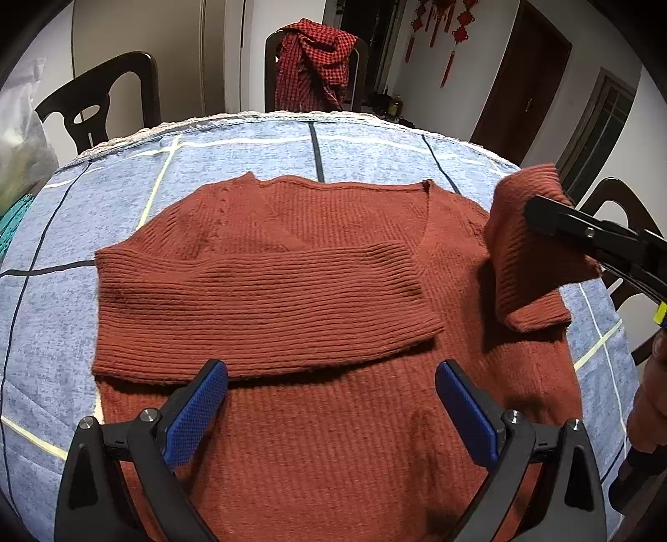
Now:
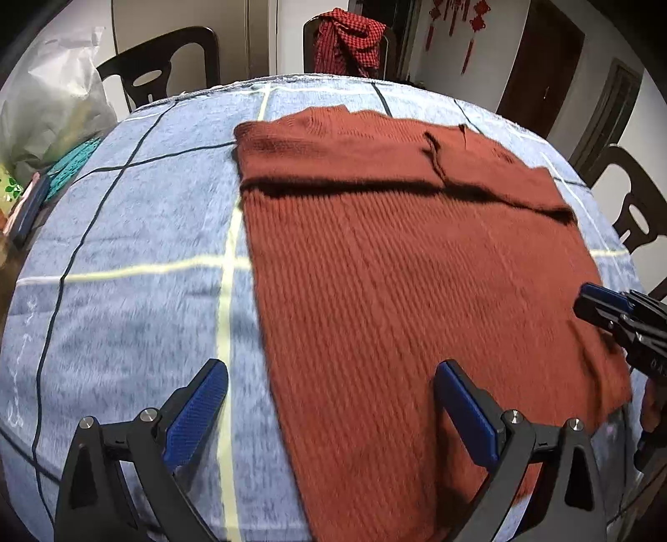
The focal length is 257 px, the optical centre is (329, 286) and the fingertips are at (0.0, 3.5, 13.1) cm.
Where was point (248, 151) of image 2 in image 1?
[102, 302]
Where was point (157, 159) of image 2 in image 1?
[51, 271]
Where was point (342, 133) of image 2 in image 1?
[228, 243]
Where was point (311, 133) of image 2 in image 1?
[183, 251]
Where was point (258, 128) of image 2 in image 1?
[109, 263]
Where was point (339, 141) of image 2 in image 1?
[210, 275]
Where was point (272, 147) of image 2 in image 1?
[122, 300]
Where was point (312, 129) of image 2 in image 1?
[187, 241]
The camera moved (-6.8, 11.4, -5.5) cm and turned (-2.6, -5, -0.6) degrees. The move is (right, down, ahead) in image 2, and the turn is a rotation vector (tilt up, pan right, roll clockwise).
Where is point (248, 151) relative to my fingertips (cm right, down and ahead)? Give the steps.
In image 1: (102, 302)
Lens distortion: too large to triangulate
Depth ≈ 18.4 cm
Right of the camera ≈ -6.7 cm
Down from the camera ≈ -11.1 cm
From the fingertips = (right, down, depth) − fingertips = (-6.7, -11.1, 18.4) − (0.0, 3.5, 13.1) = (-6.7, -14.6, 5.3) cm
Between the fingers? no
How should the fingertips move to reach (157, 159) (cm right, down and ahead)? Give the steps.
In image 1: (51, 271)
Lens distortion: too large to triangulate
Depth ≈ 20.6 cm
Right of the camera ≈ -18.6 cm
Down from the camera ≈ -13.7 cm
From the fingertips = (right, down, depth) − fingertips = (-18.6, -13.7, 20.6) − (0.0, 3.5, 13.1) = (-18.6, -17.2, 7.5) cm
Between the fingers? no
